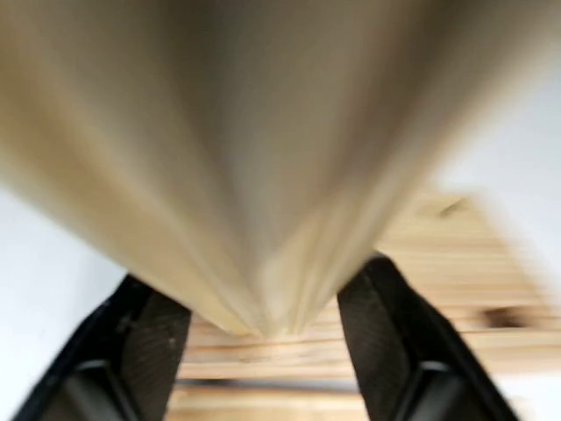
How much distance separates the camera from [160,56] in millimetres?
67

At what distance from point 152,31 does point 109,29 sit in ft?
0.037

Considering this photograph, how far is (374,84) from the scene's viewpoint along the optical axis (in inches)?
2.85

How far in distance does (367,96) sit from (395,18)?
0.021 m

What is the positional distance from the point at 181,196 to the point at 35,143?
4.3 cm

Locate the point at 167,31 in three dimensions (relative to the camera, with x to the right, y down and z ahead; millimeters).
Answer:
(-27, -48, 66)

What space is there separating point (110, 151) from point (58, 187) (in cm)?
2.3

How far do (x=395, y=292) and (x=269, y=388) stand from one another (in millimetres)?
75

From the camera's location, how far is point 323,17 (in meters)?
0.067

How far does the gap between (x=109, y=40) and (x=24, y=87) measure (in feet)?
0.086

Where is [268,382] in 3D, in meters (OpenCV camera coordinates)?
(-0.003, 0.065, 0.110)

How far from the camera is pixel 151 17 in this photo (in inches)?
2.59

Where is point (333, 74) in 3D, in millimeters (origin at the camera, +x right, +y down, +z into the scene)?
(15, -39, 69)

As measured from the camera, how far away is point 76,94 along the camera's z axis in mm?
69

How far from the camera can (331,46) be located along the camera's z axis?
6.8 cm

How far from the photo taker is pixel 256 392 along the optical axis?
10.9 centimetres

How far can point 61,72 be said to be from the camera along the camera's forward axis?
6.8cm

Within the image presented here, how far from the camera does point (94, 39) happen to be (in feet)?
0.221
